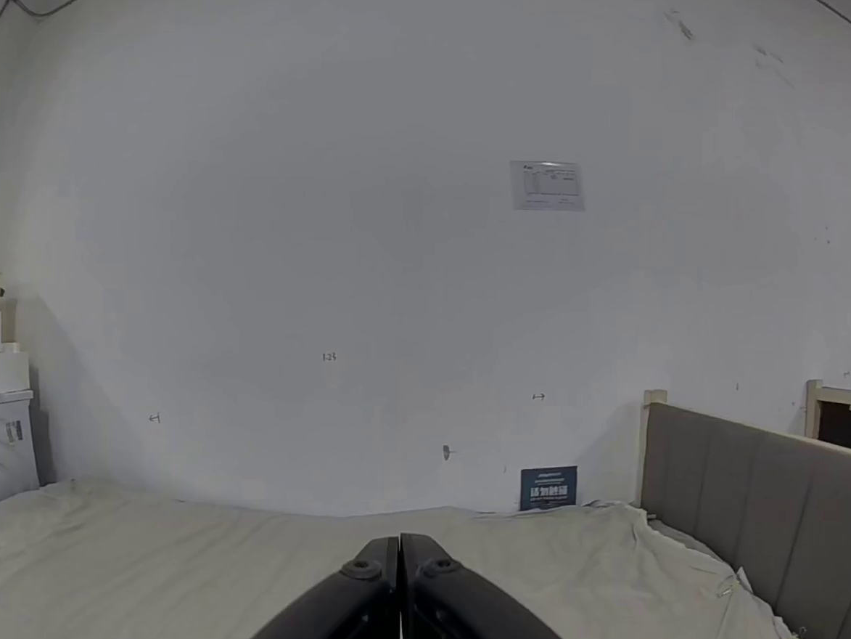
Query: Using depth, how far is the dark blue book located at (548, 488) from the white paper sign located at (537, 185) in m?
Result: 0.908
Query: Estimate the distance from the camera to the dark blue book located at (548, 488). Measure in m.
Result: 1.150
